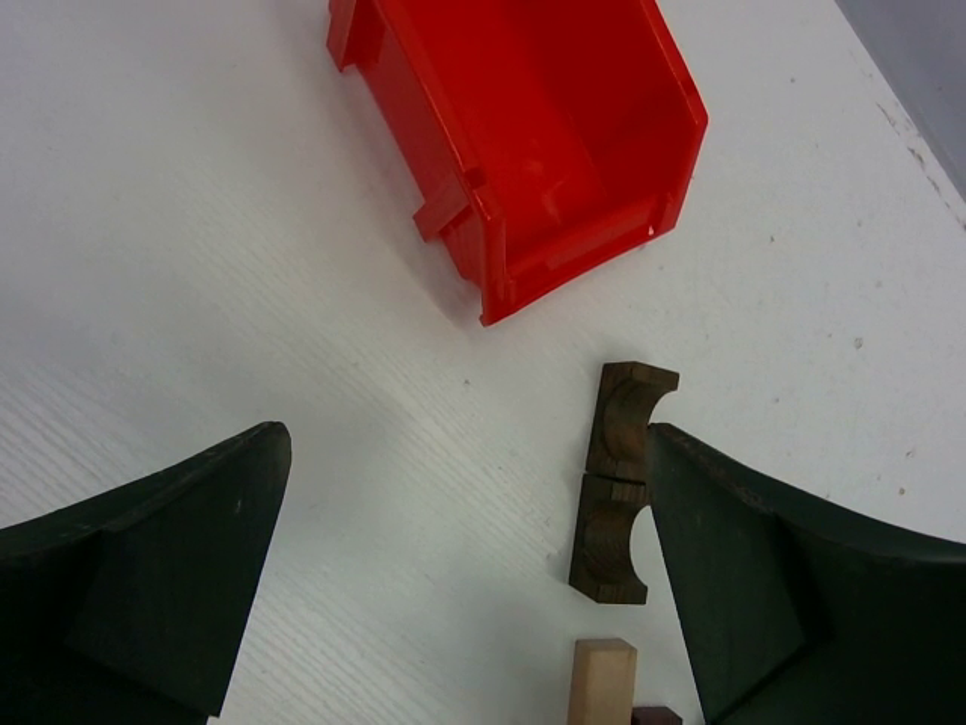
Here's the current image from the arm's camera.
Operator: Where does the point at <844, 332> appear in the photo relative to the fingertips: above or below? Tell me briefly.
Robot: The point at <844, 332> appears above the fingertips in the photo.
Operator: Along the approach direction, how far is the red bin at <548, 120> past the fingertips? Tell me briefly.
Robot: The approach depth from the fingertips to the red bin at <548, 120> is about 230 mm.
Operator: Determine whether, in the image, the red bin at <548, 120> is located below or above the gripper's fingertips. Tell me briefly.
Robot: In the image, the red bin at <548, 120> is above the gripper's fingertips.
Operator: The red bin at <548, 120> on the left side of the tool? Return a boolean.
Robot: False
